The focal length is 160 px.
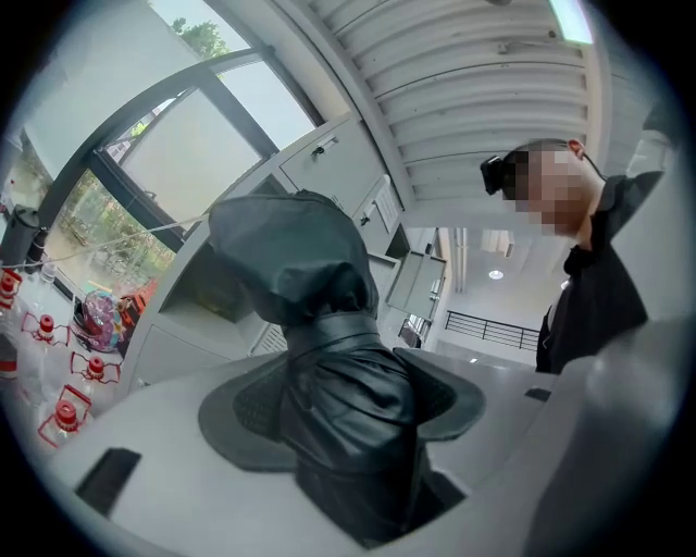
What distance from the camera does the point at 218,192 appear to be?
833mm

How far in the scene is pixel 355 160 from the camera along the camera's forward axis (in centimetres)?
58.2

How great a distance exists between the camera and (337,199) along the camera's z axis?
547 millimetres

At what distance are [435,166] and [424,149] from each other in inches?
9.12

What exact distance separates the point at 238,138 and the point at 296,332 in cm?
146.5

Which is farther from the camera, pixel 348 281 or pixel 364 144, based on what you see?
pixel 364 144

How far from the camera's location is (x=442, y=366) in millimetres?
64

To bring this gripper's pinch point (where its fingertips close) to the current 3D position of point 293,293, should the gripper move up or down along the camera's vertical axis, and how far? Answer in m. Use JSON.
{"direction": "up", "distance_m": 0.045}

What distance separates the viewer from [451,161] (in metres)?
1.347

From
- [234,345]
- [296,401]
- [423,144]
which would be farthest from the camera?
[423,144]

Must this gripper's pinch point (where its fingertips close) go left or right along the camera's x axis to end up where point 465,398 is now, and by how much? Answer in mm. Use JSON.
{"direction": "right", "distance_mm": 32}

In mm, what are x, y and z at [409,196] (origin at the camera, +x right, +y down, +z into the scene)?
(763, -968, 1801)

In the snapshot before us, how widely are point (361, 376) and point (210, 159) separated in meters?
1.389

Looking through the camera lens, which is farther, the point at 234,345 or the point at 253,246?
the point at 234,345

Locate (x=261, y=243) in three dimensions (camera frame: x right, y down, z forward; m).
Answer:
(-0.045, -0.017, 0.080)

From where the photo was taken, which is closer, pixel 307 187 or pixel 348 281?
pixel 348 281

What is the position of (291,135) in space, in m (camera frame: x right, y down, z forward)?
(-0.468, -1.215, 1.120)

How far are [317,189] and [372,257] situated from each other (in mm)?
276

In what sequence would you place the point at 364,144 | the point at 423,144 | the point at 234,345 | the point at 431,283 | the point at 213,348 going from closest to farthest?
the point at 213,348, the point at 234,345, the point at 364,144, the point at 431,283, the point at 423,144

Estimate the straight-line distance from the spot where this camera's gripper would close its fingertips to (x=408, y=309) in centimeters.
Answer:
85.5

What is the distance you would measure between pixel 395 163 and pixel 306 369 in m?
1.955

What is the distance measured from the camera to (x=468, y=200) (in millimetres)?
1583

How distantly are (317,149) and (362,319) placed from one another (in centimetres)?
55.5

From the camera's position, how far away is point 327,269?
8.0cm

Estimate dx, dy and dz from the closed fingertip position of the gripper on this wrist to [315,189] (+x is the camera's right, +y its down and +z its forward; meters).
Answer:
(-0.104, -0.325, 0.367)

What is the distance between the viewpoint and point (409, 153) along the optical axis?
150.8 cm

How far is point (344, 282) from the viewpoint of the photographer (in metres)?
0.086
